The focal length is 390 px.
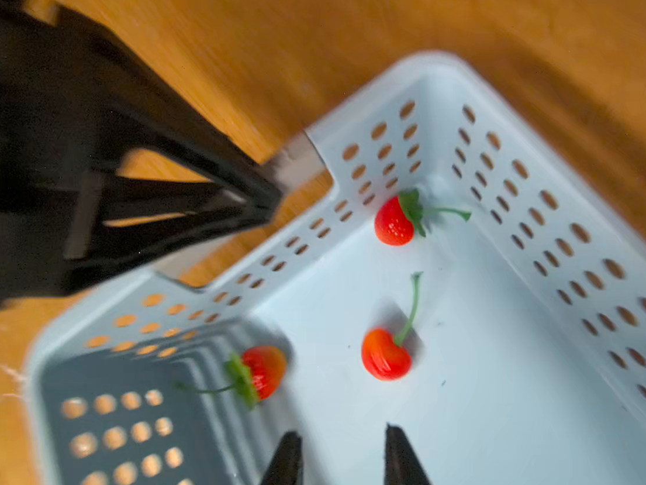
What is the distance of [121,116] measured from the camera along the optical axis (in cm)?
10.4

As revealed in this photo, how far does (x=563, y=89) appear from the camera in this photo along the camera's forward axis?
0.222m

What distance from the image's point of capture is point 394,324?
0.212 m

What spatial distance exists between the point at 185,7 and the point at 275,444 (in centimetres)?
28.4

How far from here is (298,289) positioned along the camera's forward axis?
0.225 meters

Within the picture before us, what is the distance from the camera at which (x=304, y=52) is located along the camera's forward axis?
25.9 cm

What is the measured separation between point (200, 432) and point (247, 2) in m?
0.264

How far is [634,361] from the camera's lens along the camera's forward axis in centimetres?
16.6

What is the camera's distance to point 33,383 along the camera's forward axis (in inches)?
6.06

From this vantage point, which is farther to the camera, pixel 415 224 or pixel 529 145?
pixel 415 224

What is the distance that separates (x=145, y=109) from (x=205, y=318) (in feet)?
0.397

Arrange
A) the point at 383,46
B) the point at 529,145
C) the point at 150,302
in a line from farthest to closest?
the point at 383,46 → the point at 150,302 → the point at 529,145

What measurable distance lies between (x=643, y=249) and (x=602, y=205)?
0.017 metres

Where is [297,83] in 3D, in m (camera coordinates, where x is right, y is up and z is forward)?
(-0.016, 0.097, 0.255)

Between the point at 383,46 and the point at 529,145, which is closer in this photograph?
the point at 529,145

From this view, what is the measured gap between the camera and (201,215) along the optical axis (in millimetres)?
144

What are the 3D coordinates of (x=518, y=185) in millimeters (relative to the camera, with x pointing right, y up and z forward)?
(81, 22, 161)

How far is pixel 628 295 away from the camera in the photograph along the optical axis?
0.141 m

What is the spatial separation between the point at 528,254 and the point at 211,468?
18.8 cm

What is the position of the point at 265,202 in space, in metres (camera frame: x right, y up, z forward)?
(-0.022, 0.015, 0.153)

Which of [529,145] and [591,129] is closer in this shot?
[529,145]

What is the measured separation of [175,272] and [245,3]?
20.6 centimetres

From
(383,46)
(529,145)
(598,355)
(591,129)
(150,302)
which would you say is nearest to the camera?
(529,145)
